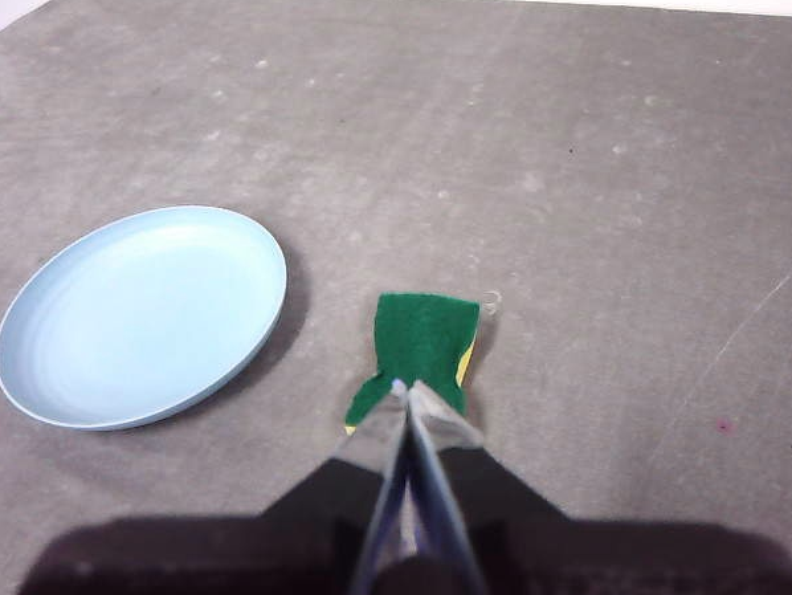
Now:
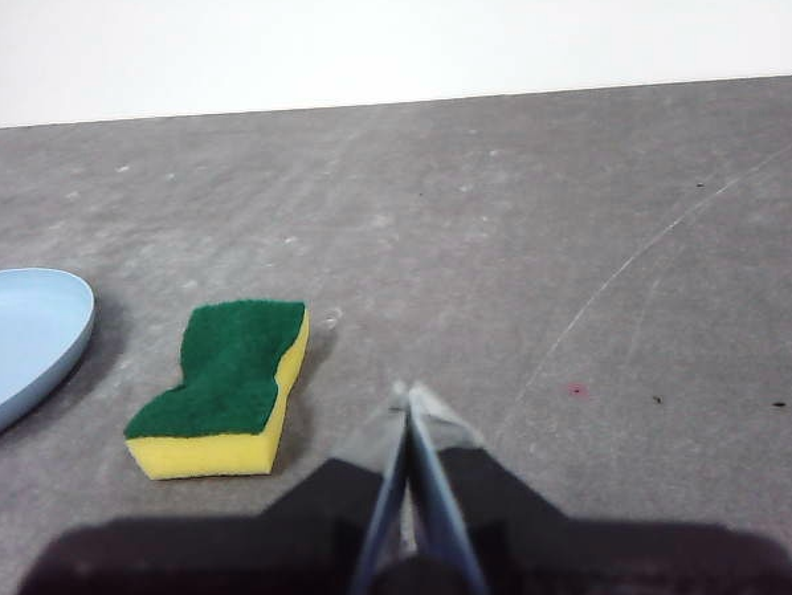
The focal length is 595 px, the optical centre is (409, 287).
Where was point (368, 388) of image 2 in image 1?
[532, 390]
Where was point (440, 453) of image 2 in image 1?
on the gripper
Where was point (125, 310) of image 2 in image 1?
[301, 259]
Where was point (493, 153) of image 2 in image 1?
[648, 100]
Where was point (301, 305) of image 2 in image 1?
[476, 306]
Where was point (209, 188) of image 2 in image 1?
[354, 108]
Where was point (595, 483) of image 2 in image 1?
[732, 523]
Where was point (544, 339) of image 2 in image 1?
[696, 364]
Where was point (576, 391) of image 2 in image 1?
[723, 427]
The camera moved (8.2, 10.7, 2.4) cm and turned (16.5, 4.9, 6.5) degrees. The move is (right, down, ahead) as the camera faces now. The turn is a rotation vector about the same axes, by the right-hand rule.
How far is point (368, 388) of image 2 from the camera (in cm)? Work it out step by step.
Same point in image 1: (532, 390)
Lens distortion: small
Without the rotation = (532, 390) rotated by (-16.5, -4.9, -6.5) degrees = (510, 564)
Shift in y = 564 - 388 = 176 px
Pixels from centre = 564 - 287 = 277 px
Depth = (focal length * move down - pixels from centre * move ahead) / shift = (595 * 10.7 - 277 * 2.4) / 176 = (6366.5 - 664.8) / 176 = 5701.7 / 176 = 32.4 cm
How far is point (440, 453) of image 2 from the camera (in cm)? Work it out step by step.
Same point in image 1: it moves with the camera, so can't triangulate
Depth: about 9.8 cm
